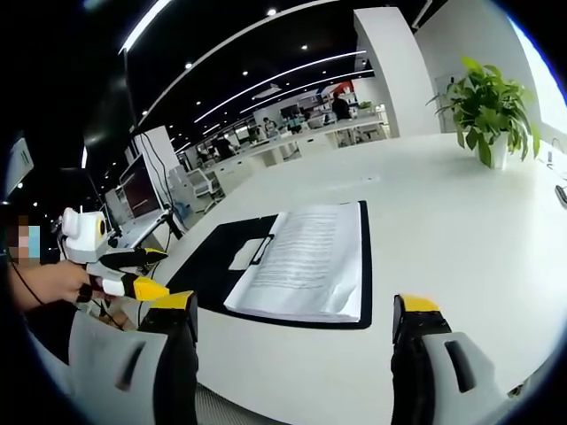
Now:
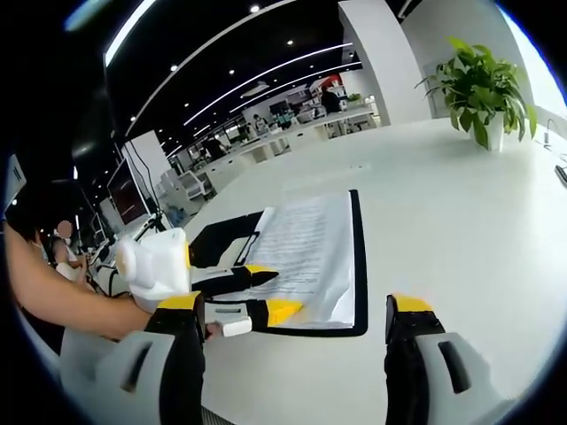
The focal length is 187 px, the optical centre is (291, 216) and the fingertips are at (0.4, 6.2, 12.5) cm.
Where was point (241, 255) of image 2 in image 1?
[256, 255]
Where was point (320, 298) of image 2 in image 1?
[328, 294]
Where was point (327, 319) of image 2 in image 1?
[335, 313]
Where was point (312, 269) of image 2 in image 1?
[321, 269]
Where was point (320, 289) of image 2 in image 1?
[328, 287]
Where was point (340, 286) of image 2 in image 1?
[348, 284]
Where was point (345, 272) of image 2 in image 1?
[352, 272]
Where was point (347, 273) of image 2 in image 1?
[355, 272]
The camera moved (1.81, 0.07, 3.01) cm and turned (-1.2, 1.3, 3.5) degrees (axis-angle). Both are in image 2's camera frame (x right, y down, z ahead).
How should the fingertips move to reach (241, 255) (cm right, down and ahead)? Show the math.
Same point in image 1: (256, 255)
Lens distortion: small
Corrected for the turn = (256, 255) rotated by (1.2, -1.3, -3.5) degrees = (254, 253)
Parallax in x = 254 − 241 = 13 px
Pixels from centre = 254 − 291 = -37 px
Depth = (focal length × move right − pixels from centre × move ahead) / parallax = (187 × 1.81 − (-37) × 3.01) / 13 = (338.47 − (-111.37)) / 13 = 449.84 / 13 = 34.6 cm
Right of the camera ≈ -9.5 cm
Down from the camera ≈ 7.5 cm
Offset = (right, down, depth) − fingertips = (-9.5, 7.5, 34.6) − (0.4, 6.2, 12.5) = (-9.9, 1.3, 22.1) cm
Would the fingertips close on that exact spot? no
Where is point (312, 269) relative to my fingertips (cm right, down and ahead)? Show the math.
Same point in image 1: (321, 269)
Lens distortion: small
Corrected for the turn = (321, 269) rotated by (1.2, -1.3, -3.5) degrees = (320, 263)
Parallax in x = 320 − 312 = 8 px, too small to triangulate
Depth by eye ≈ 24.8 cm
Right of the camera ≈ 2.9 cm
Down from the camera ≈ 7.3 cm
Offset = (right, down, depth) − fingertips = (2.9, 7.3, 24.8) − (0.4, 6.2, 12.5) = (2.5, 1.1, 12.3) cm
Would the fingertips close on that exact spot? no
